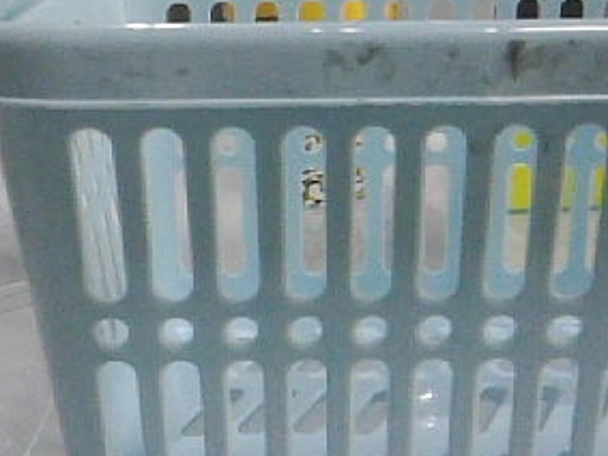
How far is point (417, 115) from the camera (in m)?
0.280
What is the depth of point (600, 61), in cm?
25.5
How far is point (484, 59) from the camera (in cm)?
25.4
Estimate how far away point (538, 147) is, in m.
0.283
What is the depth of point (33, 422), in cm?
43.3
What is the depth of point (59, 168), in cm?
28.8
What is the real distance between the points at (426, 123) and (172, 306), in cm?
9.0
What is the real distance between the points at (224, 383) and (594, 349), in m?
0.111
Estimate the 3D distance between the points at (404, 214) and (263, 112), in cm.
4.8
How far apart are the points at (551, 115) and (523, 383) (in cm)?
8.4
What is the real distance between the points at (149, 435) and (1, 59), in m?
0.127
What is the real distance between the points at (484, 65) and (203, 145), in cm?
7.9
